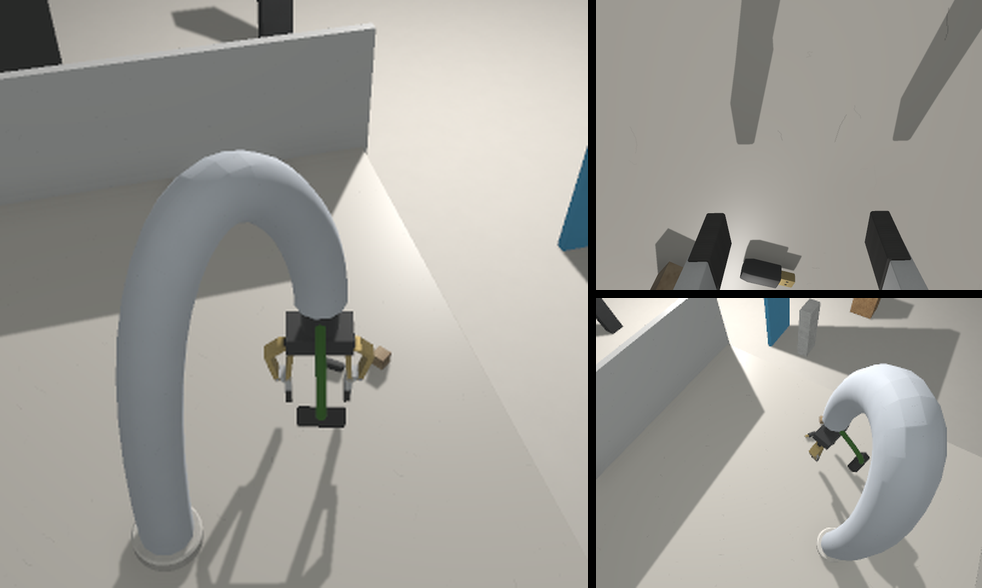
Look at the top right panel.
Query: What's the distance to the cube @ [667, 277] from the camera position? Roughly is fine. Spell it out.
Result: One hundred seventy-seven millimetres.
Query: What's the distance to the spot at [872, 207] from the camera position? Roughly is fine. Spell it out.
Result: One hundred fifty-four millimetres.
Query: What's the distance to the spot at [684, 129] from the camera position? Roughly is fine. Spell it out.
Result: One hundred twenty-seven millimetres.
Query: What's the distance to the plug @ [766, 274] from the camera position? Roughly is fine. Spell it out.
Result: One hundred seventy-four millimetres.
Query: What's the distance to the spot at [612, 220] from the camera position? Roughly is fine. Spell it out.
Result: One hundred sixty-three millimetres.
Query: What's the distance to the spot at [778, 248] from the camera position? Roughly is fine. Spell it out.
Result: One hundred seventy-six millimetres.
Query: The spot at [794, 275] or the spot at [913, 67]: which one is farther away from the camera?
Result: The spot at [794, 275].
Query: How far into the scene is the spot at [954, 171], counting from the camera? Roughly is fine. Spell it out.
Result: One hundred thirty-nine millimetres.
